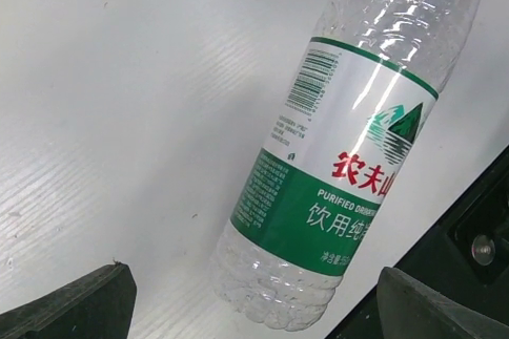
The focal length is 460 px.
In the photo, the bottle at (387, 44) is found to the right of the gripper.
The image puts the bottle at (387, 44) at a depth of eighteen centimetres.
